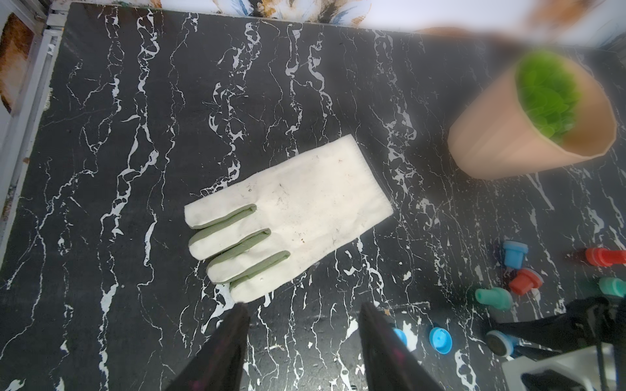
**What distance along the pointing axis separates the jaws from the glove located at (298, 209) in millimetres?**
187

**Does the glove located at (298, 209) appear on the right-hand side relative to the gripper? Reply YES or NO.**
NO

